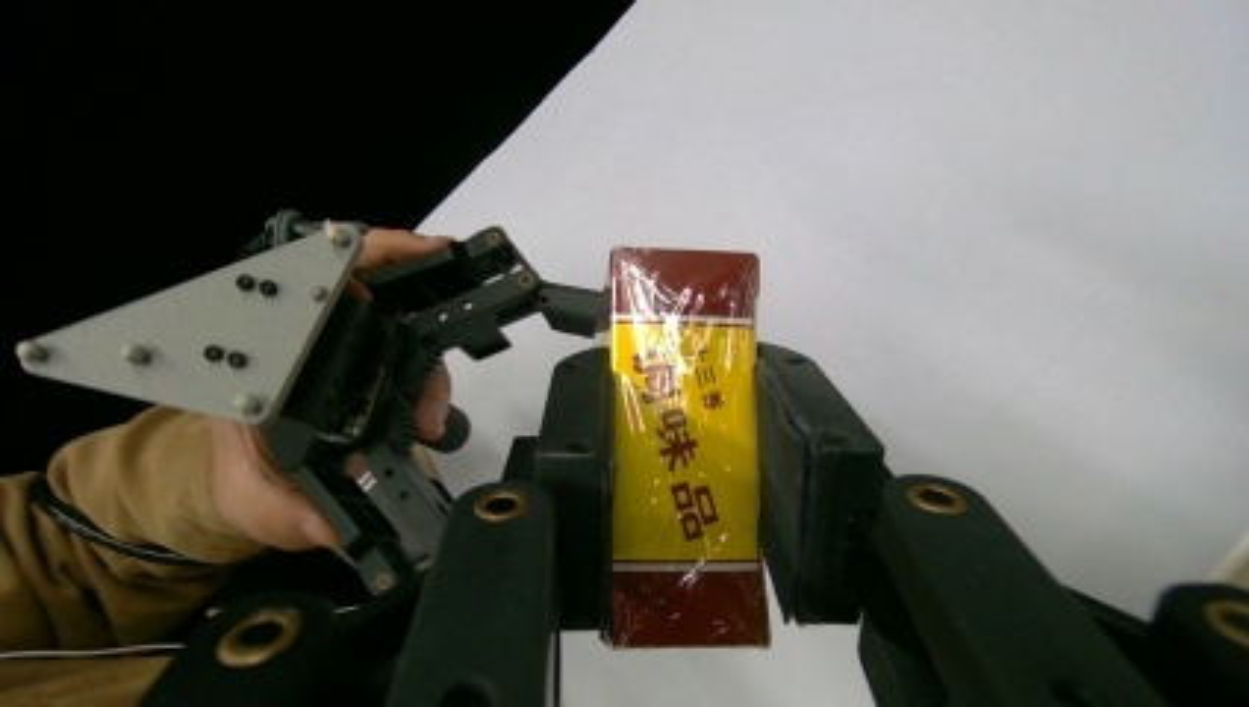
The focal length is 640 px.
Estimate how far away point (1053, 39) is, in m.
0.337
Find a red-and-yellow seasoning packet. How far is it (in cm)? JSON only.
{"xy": [687, 567], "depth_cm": 9.3}
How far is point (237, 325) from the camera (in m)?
0.179
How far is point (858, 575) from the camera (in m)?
0.076
